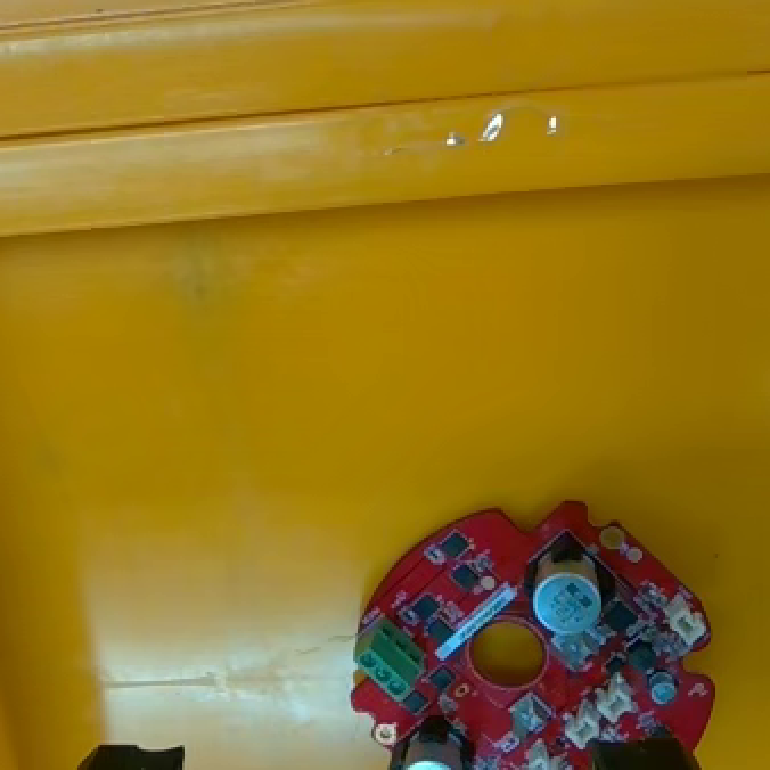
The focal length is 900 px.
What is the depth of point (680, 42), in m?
0.132
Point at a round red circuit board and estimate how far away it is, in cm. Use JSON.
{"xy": [529, 693], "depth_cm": 23.5}
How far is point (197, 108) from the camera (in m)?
0.138
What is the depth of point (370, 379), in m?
0.219
